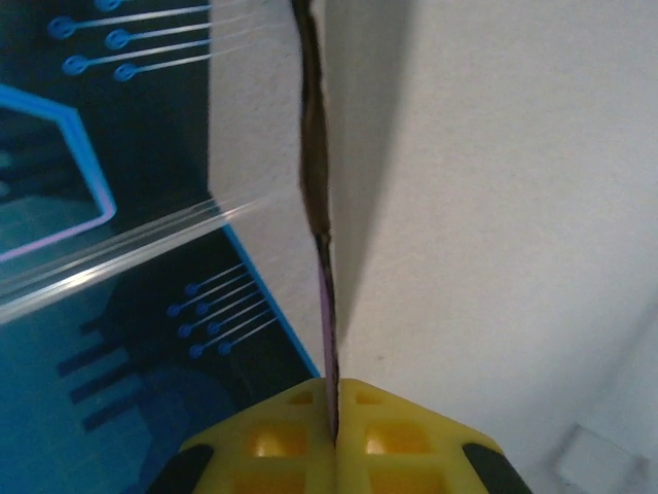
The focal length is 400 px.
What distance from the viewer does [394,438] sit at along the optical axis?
0.073 meters

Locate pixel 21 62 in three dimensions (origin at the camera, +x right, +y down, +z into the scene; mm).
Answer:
(-249, -152, 321)

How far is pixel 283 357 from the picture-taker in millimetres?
650

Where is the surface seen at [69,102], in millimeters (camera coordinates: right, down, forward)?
(-245, -140, 374)

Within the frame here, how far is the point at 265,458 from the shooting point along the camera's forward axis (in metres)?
0.060

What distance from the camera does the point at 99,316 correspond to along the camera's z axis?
1.964 feet

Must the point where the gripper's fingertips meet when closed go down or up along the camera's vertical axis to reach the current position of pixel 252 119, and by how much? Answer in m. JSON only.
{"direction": "up", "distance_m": 0.164}

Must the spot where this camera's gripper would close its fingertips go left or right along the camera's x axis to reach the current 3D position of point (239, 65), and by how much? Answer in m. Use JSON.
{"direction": "left", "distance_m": 0.086}

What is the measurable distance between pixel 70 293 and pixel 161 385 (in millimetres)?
195

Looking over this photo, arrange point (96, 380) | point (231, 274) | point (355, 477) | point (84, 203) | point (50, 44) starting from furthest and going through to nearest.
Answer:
point (231, 274) → point (96, 380) → point (84, 203) → point (50, 44) → point (355, 477)

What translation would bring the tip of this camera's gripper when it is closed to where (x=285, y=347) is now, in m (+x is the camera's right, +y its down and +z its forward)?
(-0.075, 0.122, 0.565)

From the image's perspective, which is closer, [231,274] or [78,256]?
[78,256]

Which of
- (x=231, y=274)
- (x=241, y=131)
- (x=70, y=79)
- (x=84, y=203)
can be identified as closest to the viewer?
(x=70, y=79)

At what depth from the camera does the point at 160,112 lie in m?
0.448

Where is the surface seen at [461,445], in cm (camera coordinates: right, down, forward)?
(2.1, 3.1, 6.3)

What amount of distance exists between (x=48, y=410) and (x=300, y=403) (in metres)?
0.620

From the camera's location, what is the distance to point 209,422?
583 millimetres

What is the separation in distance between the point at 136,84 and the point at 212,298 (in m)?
0.354

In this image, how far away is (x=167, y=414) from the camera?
57.2cm

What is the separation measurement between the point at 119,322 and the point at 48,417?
0.482 ft

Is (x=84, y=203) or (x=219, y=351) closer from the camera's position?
(x=84, y=203)

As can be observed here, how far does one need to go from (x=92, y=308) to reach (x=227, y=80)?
16.24 inches

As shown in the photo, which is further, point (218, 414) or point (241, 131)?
point (218, 414)

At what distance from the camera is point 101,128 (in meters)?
0.420

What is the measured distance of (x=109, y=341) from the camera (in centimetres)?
58.9

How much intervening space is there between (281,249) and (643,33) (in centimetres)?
39.9

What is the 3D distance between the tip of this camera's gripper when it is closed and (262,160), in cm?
35.5
